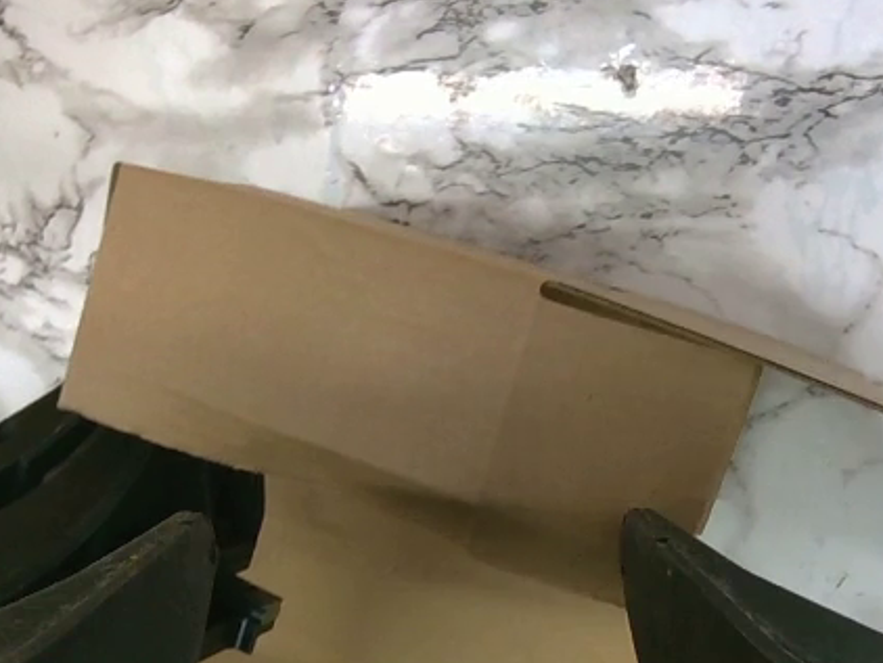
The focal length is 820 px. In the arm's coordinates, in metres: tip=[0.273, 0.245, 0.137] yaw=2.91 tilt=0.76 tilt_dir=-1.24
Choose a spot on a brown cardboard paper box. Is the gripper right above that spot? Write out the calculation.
Brown cardboard paper box: pixel (457, 417)
Going straight down, the gripper lands at: (451, 505)
Offset right in the image: about 0.000 m
Offset up in the image: about 0.017 m
Image right, in the arm's axes = (cos(yaw), sin(yaw)) = (cos(2.91), sin(2.91)) = (-0.973, 0.230)
Image up, in the arm's axes = (-sin(yaw), cos(yaw)) = (-0.230, -0.973)
Move = offset right * image right + offset up * image up = 0.000 * (-0.973, 0.230) + 0.017 * (-0.230, -0.973) = (-0.004, -0.017) m
New position = tip + move = (0.273, 0.245) + (-0.004, -0.017) = (0.269, 0.228) m
Distance to move = sqrt((-0.004)^2 + (-0.017)^2) = 0.017 m
Lined up (within 0.02 m)? 0.017 < 0.02, so yes
